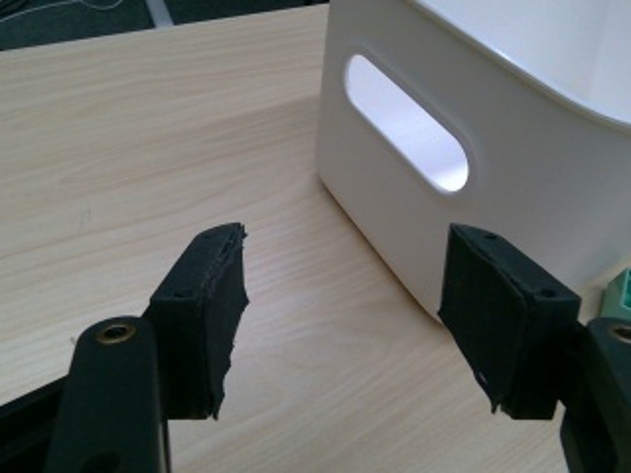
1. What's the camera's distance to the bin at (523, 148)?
Estimated at 13.8 cm.
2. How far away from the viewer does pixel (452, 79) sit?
Roughly 15.2 cm from the viewpoint.
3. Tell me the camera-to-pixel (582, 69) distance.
Its depth is about 34.8 cm.
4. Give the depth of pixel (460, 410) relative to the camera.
21.1 cm from the camera.
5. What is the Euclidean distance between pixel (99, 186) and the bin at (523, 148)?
I get 25.0 cm.
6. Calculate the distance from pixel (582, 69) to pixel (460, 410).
It comes to 29.8 cm.
